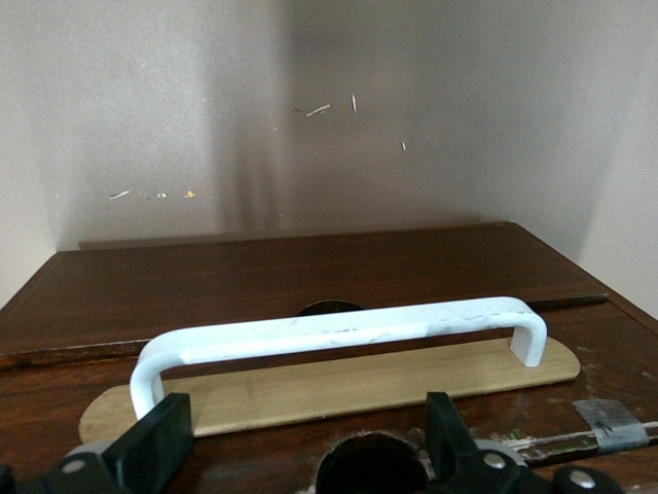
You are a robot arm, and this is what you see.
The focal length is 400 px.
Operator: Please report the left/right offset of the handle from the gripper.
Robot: Left 10 mm.
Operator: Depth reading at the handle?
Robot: About 139 mm.
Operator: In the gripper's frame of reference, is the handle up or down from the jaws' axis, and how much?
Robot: Up 34 mm.
